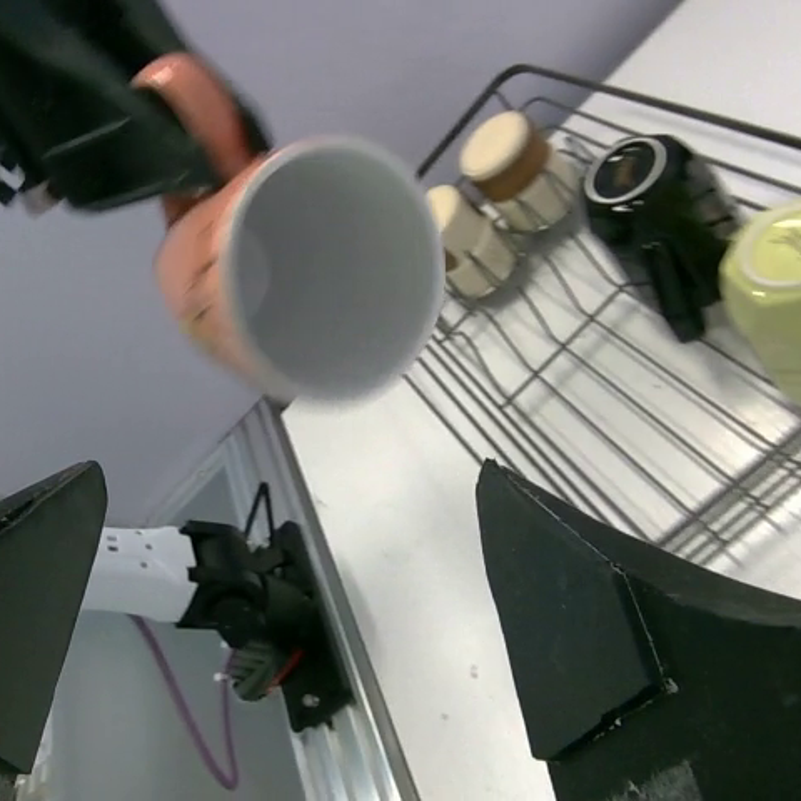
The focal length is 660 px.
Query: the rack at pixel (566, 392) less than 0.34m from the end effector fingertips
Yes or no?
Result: no
